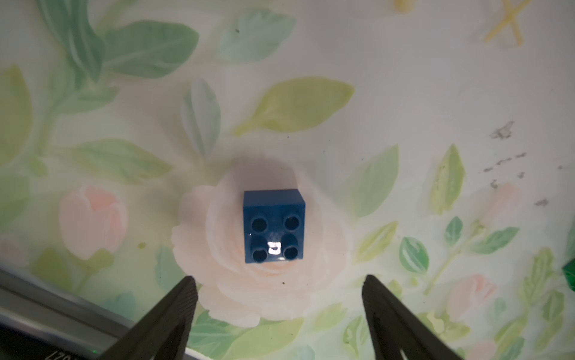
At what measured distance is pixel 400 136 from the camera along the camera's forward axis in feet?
0.391

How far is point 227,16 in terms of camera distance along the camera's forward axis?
95mm

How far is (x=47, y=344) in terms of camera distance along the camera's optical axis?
0.130 meters

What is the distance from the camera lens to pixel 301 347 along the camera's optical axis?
15.8 centimetres

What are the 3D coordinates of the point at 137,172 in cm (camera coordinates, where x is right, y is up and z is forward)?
(-7.8, 0.1, 11.0)

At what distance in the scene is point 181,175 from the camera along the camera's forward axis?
11.3 cm

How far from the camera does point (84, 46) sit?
9.2 cm

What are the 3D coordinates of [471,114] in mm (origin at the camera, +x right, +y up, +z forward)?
(114, 34, 121)

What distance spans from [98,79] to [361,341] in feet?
0.776

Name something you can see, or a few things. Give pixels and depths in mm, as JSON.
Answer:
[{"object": "loose dark blue brick", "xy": [273, 227], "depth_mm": 106}]

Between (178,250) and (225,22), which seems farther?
(178,250)

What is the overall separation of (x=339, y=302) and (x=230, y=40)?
0.565ft

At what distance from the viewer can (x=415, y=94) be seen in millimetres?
113

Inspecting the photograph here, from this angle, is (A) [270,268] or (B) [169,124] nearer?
(B) [169,124]

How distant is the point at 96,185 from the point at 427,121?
190 millimetres

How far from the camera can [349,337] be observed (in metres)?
0.160

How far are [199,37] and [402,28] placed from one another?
0.335 ft
